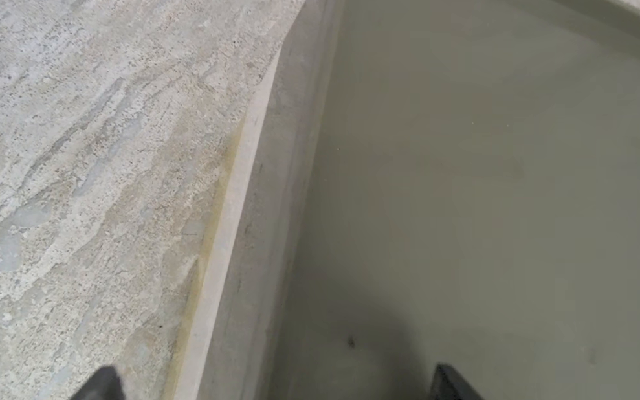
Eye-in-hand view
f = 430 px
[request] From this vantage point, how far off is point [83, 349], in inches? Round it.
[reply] 10 inches.
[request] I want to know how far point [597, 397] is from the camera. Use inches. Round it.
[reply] 5 inches.
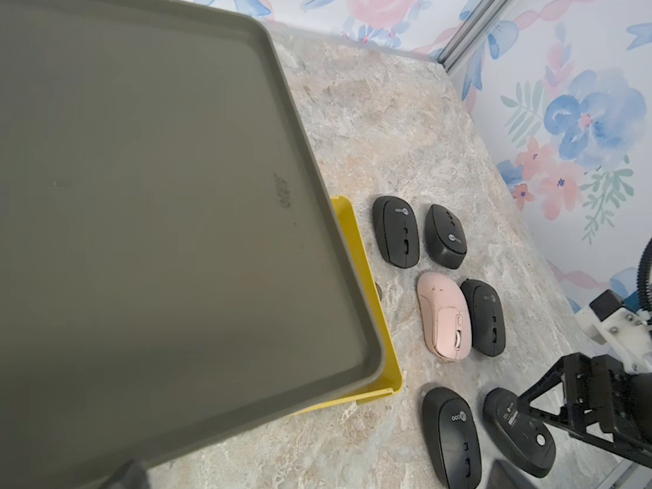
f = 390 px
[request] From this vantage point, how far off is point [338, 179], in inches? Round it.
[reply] 20 inches.
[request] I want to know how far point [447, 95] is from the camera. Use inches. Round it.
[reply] 30 inches.
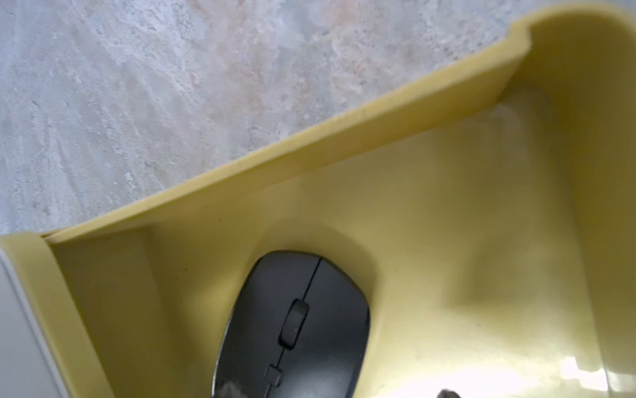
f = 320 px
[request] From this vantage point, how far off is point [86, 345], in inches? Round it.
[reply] 5 inches.
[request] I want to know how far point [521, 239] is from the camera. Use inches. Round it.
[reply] 4 inches.
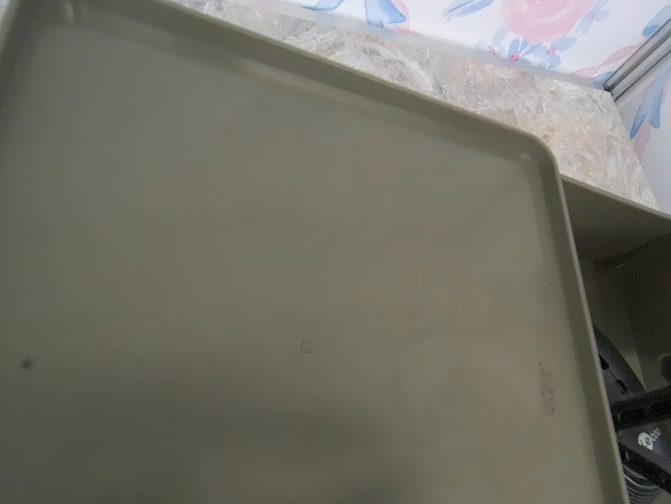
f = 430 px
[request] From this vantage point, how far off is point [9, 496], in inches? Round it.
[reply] 3 inches.
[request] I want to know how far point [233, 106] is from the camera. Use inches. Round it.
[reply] 6 inches.
